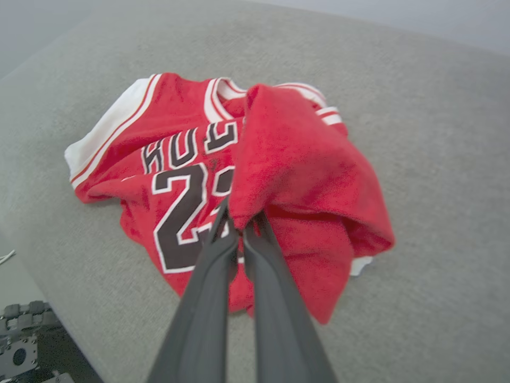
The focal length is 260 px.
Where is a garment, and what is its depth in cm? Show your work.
Pixel: (194, 141)
Endpoints: (161, 273), (325, 100)
Size in the image = √((325 − 161)² + (273 − 100)²) = 238 px
Actual size ≈ 18.7 cm
Distance from the camera = focal length × actual size ÷ size in the image = 260 × 18.7 ÷ 238 = 20.4 cm
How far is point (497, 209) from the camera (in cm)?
17.8
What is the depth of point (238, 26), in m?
0.378
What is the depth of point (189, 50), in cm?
35.8
